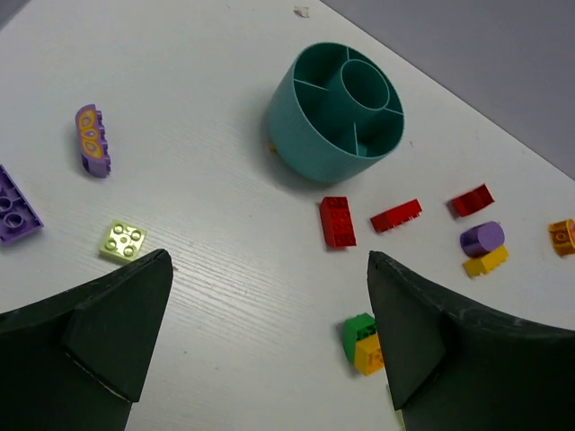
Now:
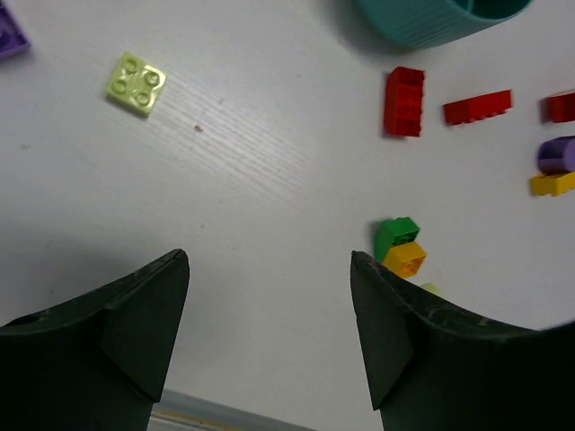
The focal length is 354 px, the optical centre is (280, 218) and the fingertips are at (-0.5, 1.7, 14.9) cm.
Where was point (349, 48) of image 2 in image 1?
[285, 190]
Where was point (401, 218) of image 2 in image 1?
[359, 315]
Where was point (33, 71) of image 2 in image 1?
[43, 245]
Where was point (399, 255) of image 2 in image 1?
[364, 348]
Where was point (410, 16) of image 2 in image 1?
[320, 163]
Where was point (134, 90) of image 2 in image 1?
[121, 246]
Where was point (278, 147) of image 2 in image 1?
[242, 273]
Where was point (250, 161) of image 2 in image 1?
[220, 288]
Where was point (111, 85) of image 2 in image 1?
[103, 245]
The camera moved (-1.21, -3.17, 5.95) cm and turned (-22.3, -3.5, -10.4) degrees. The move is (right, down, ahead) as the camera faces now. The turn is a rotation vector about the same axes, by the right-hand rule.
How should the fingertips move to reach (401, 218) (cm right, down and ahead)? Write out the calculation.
In image 1: (359, 315)
Lens distortion: small
With the camera's turn undone = (359, 315) rotated by (22.3, 3.5, 10.4) degrees = (373, 190)
Disparity in x = 373 - 401 = -28 px
Pixels from centre = 373 - 280 = 93 px
Depth = (focal length * move right - pixels from centre * move ahead) / disparity = (354 * (-1.21) - 93 * 5.95) / (-28) = (-428.34 - 553.35) / (-28) = -981.69 / (-28) = 35.1 cm
Right of the camera = (x - centre x) * depth / focal length = (401 - 280) * 35.1 / 354 = 12.0 cm
Down from the camera = (y - centre y) * depth / focal length = (218 - 218) * 35.1 / 354 = 0.0 cm
From the fingertips = (right, down, depth) - fingertips = (12.0, 0.0, 35.1) - (-0.5, 1.7, 14.9) = (12.5, -1.7, 20.2) cm
Would closing now pinch that exact spot? no
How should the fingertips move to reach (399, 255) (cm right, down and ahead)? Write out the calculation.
In image 1: (364, 348)
Lens distortion: small
With the camera's turn undone = (364, 348) rotated by (22.3, 3.5, 10.4) degrees = (369, 220)
Disparity in y = 220 - 255 = -35 px
Pixels from centre = 220 - 218 = 2 px
Depth = (focal length * move down - pixels from centre * move ahead) / disparity = (354 * (-3.17) - 2 * 5.95) / (-35) = (-1122.18 - 11.9) / (-35) = -1134.08 / (-35) = 32.4 cm
Right of the camera = (x - centre x) * depth / focal length = (399 - 280) * 32.4 / 354 = 10.9 cm
Down from the camera = (y - centre y) * depth / focal length = (255 - 218) * 32.4 / 354 = 3.4 cm
From the fingertips = (right, down, depth) - fingertips = (10.9, 3.4, 32.4) - (-0.5, 1.7, 14.9) = (11.4, 1.7, 17.5) cm
Would closing now pinch that exact spot? no
